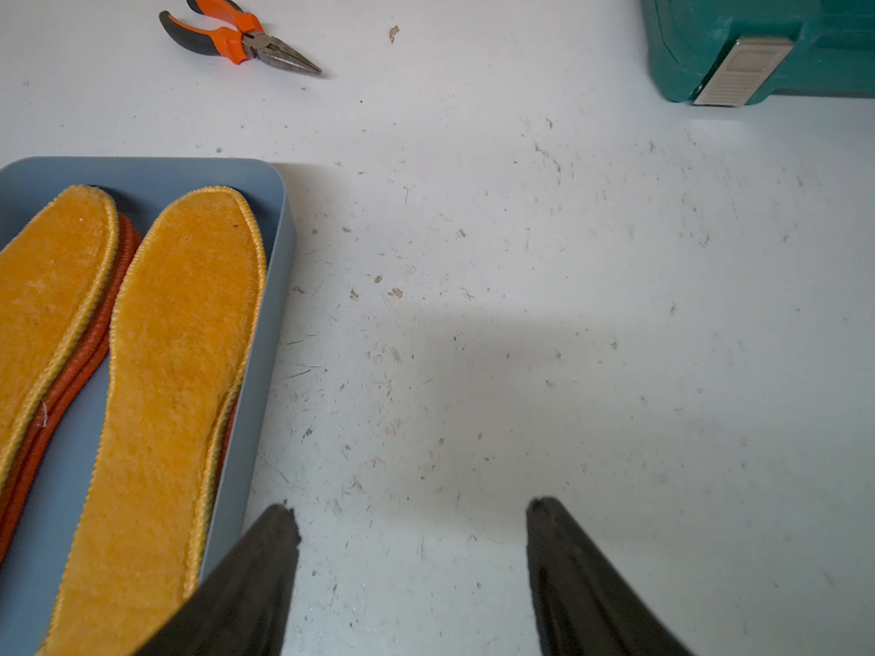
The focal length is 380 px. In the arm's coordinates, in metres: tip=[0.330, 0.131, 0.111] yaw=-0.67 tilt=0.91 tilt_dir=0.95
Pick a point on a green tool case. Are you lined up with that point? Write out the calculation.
Green tool case: pixel (747, 37)
Spot straight below the gripper: (418, 517)
Offset right in the image ≈ 0.197 m
Offset up in the image ≈ 0.242 m
Image right, in the arm's axes = (cos(yaw), sin(yaw)) = (cos(-0.67), sin(-0.67)) = (0.784, -0.621)
Image up, in the arm's axes = (-sin(yaw), cos(yaw)) = (0.621, 0.784)
Move = offset right × image right + offset up × image up = 0.197 × (0.784, -0.621) + 0.242 × (0.621, 0.784) = (0.305, 0.067) m
Goal = tip + move = (0.330, 0.131) + (0.305, 0.067) = (0.635, 0.198) m
Distance to move = √(0.305² + 0.067²) = 0.312 m
Lined up (within 0.02 m)? 0.312 ≥ 0.02, so no
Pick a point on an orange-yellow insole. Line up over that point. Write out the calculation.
Orange-yellow insole: pixel (192, 284)
Spot straight below the gripper: (418, 517)
Offset right in the image ≈ -0.121 m
Offset up in the image ≈ 0.103 m
Image right, in the arm's axes = (cos(yaw), sin(yaw)) = (cos(-0.67), sin(-0.67)) = (0.784, -0.621)
Image up, in the arm's axes = (-sin(yaw), cos(yaw)) = (0.621, 0.784)
Move = offset right × image right + offset up × image up = -0.121 × (0.784, -0.621) + 0.103 × (0.621, 0.784) = (-0.031, 0.156) m
Goal = tip + move = (0.330, 0.131) + (-0.031, 0.156) = (0.299, 0.287) m
Distance to move = √((-0.031)² + 0.156²) = 0.159 m
Lined up before moving (within 0.02 m)? 0.159 ≥ 0.02, so no
